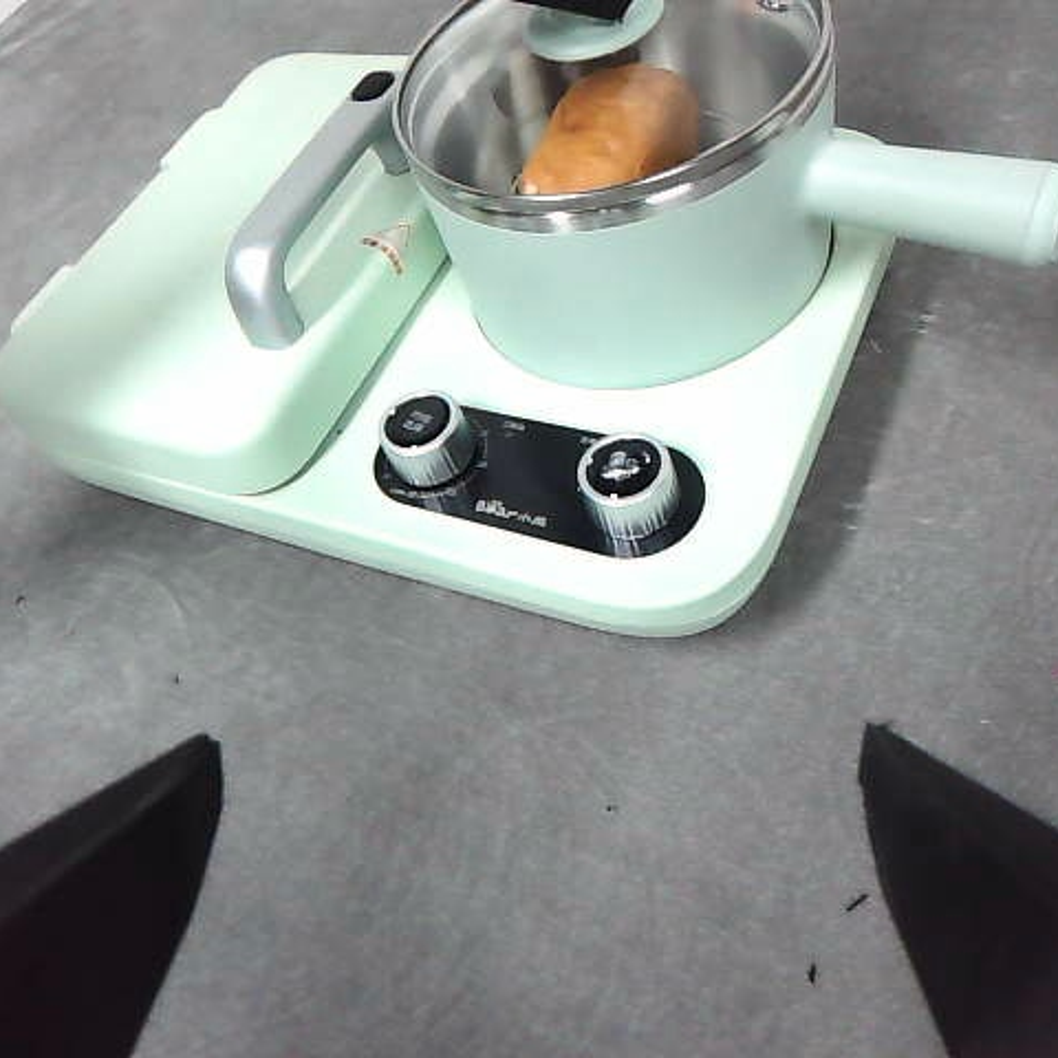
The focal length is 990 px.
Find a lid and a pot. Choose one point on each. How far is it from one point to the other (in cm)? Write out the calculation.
Lid: pixel (486, 82), depth ≈ 38.6 cm
Pot: pixel (646, 281), depth ≈ 34.4 cm
Offset in the image plane ≈ 10.5 cm
Depth offset = 38.6 - 34.4 = 4.2 cm
Distance = sqrt(offset in the image plane^2 + depth offset^2) = sqrt(10.5^2 + 4.2^2) = 11.3 cm
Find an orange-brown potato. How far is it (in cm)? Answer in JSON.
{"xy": [622, 122], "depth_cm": 34.6}
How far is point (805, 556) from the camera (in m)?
0.392
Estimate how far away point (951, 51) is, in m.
0.549
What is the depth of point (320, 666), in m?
0.415
